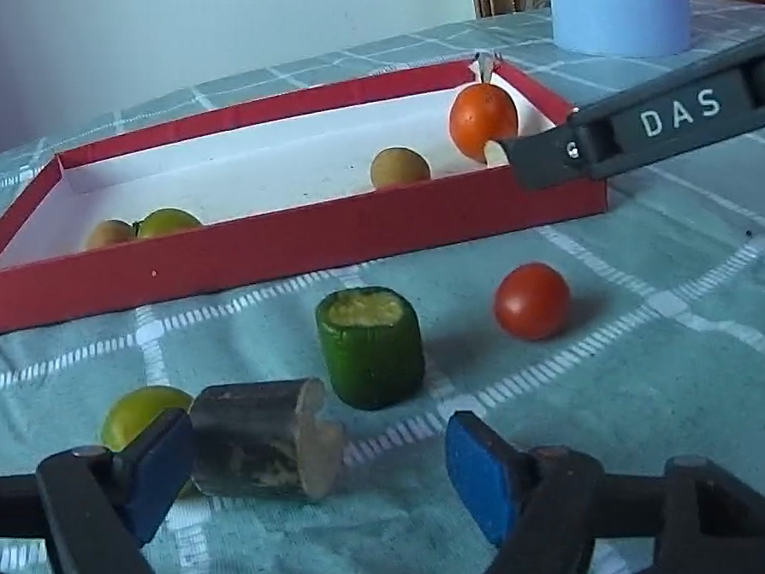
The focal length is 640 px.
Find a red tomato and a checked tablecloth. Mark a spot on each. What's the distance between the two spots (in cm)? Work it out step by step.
Red tomato: pixel (532, 301), depth ≈ 20.8 cm
Checked tablecloth: pixel (680, 324), depth ≈ 19.8 cm
Difference across the image ≈ 5.5 cm
Depth difference = 20.8 − 19.8 = 1.0 cm
Straight-line distance = √(difference across the image² + depth difference²) = √(5.5² + 1.0²) = 5.6 cm
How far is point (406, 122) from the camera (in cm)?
42.9
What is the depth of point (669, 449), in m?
0.149
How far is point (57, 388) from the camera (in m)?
0.242
